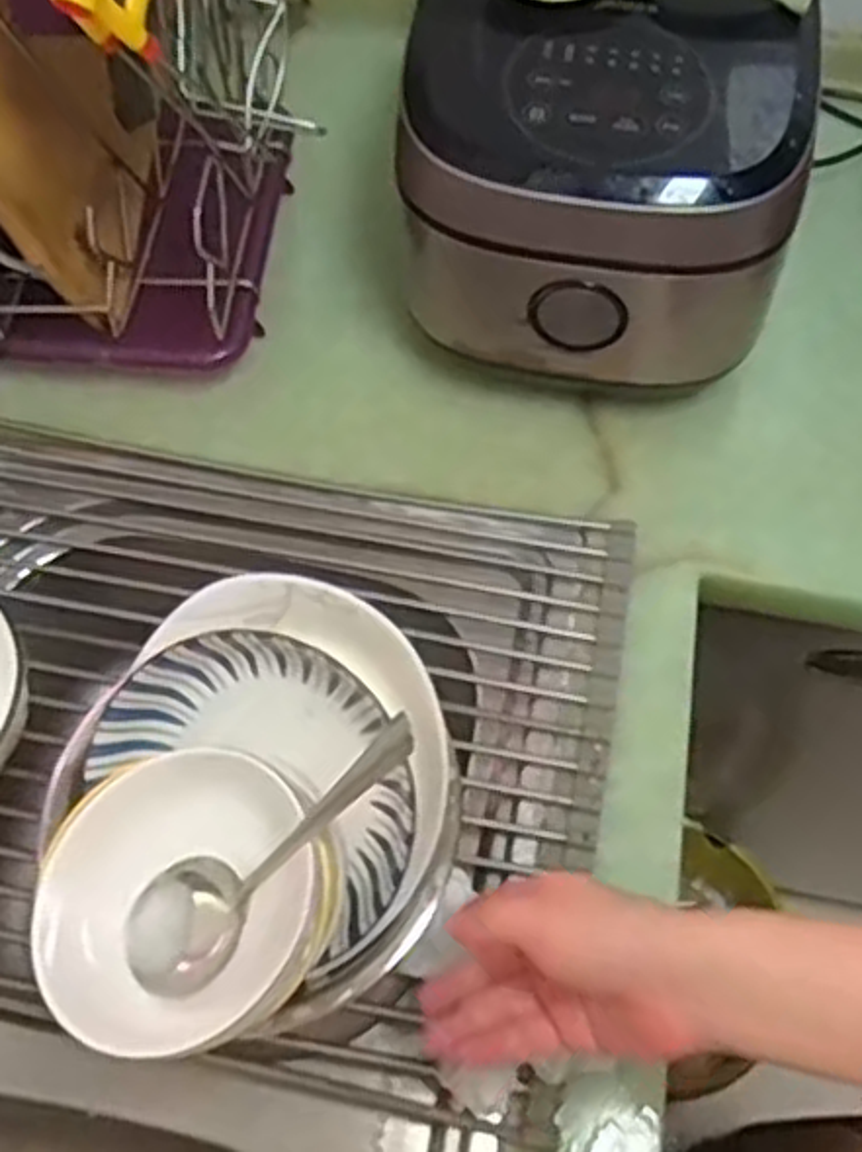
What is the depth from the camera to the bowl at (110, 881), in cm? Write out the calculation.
Edge pixels: (183, 750), (183, 1057)
Real span parallel to the image plane ≈ 12.8 cm
Apparent span = 1057 - 750 = 307 px
Focal length ≈ 1110 px
Depth = focal length · real span / apparent span = 1110 · 12.8 / 307 = 46.3 cm
